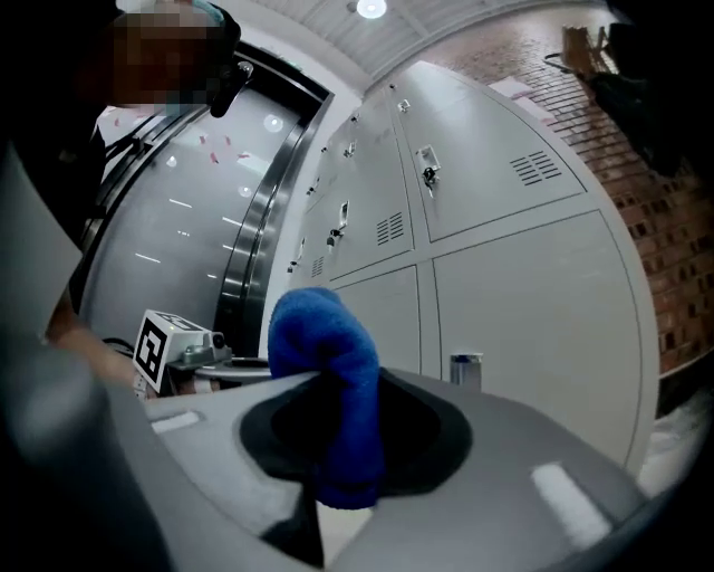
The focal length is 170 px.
Guess how far the cloth near 359,400 is from the lens. Measure in m. 0.086
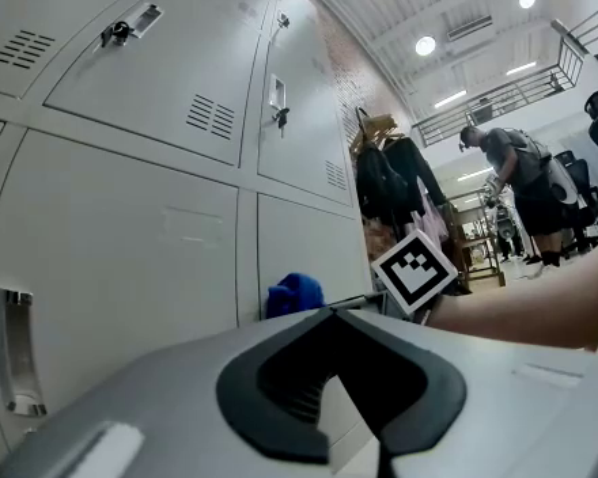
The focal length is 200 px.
Guess how far the cloth near 292,292 is from the lens. Measure in m. 0.255
